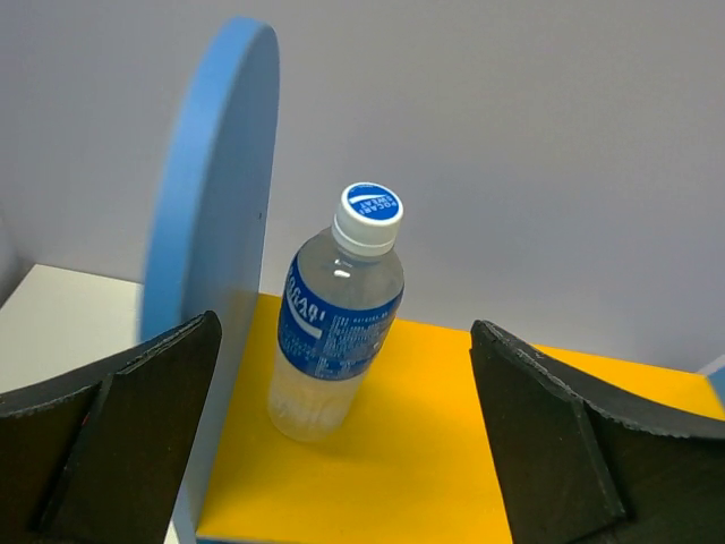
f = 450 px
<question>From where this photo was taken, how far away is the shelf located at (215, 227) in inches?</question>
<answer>6.3 inches.</answer>
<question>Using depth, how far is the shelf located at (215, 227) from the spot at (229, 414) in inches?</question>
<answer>8.5 inches.</answer>
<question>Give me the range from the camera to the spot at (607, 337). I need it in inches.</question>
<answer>29.3 inches.</answer>
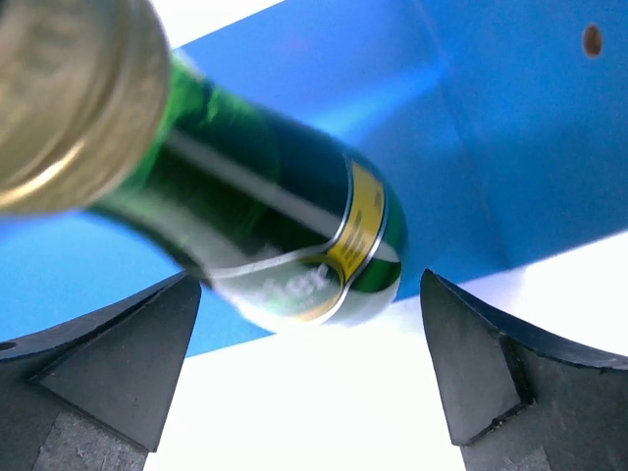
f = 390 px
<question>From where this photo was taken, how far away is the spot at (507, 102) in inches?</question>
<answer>4.8 inches.</answer>
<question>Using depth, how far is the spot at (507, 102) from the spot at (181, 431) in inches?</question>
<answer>9.1 inches.</answer>
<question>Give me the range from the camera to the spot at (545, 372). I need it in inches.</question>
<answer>2.5 inches.</answer>
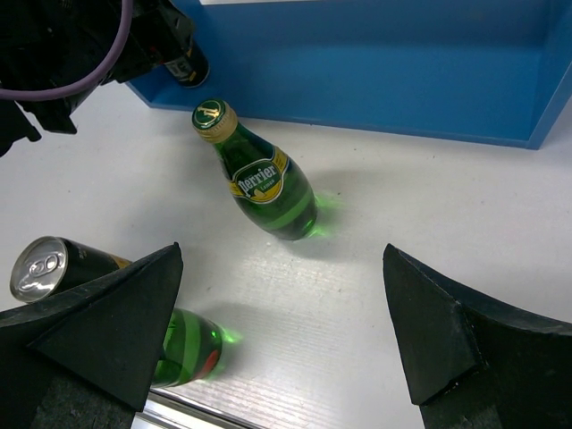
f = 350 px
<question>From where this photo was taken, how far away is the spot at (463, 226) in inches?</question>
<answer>13.2 inches.</answer>
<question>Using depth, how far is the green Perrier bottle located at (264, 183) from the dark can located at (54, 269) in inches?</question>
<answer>7.0 inches.</answer>
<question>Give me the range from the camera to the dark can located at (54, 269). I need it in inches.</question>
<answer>10.7 inches.</answer>
